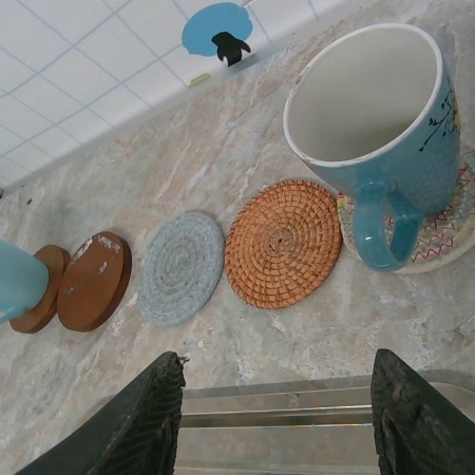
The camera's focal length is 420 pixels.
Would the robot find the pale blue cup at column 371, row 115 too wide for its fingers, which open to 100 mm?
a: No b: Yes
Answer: a
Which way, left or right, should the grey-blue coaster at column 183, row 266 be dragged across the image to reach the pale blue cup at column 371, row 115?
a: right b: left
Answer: a
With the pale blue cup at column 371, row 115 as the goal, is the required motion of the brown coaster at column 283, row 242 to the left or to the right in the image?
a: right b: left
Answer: a
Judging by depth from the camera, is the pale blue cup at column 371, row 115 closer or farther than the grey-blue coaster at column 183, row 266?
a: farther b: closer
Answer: b
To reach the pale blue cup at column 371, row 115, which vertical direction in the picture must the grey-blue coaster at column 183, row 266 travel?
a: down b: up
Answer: b
